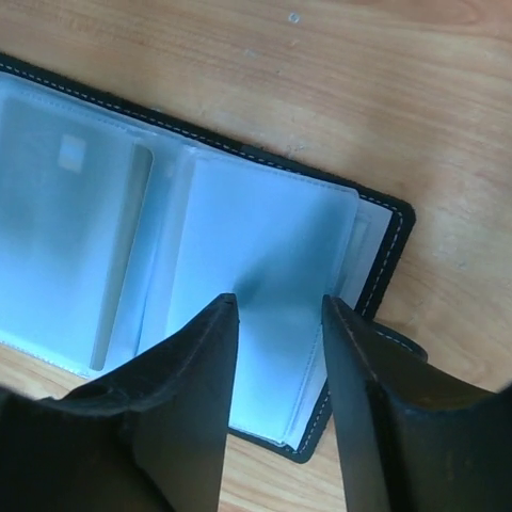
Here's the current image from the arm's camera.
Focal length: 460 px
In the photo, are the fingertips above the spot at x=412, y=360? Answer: yes
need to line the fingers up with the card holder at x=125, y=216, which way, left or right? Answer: left
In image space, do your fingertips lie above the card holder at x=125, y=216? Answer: no
